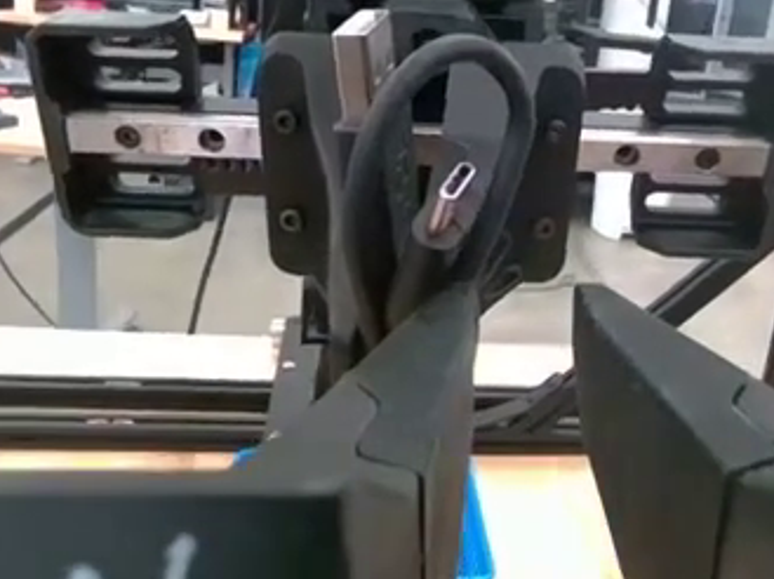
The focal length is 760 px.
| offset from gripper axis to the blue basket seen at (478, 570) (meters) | right by 0.002; down by 0.293 |
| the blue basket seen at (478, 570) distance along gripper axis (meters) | 0.233 |
